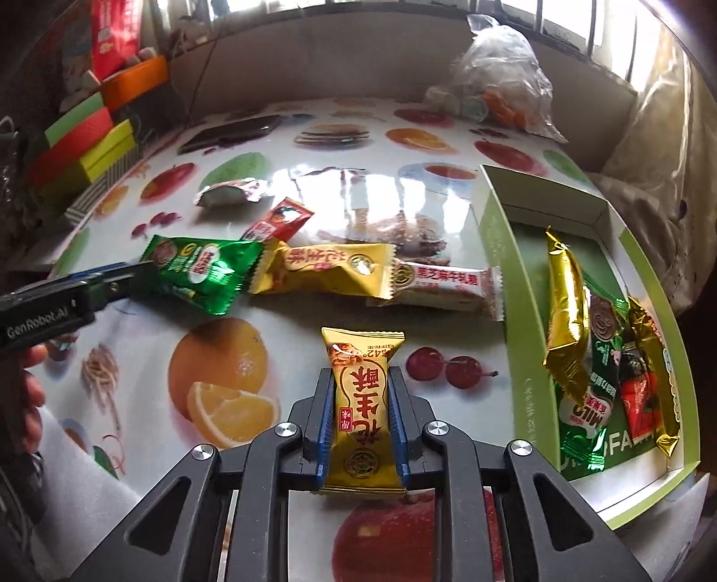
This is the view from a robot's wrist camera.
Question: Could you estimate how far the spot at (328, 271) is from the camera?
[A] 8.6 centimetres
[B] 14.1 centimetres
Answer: B

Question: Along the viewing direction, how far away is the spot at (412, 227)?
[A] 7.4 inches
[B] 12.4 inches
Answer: A

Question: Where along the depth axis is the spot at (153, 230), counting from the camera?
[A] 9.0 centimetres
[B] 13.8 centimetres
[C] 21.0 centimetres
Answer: C

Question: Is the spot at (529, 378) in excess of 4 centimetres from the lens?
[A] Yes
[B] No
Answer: A

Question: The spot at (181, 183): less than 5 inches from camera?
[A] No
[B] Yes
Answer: A

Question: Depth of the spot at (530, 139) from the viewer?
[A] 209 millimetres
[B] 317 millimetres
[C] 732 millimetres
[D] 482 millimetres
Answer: B

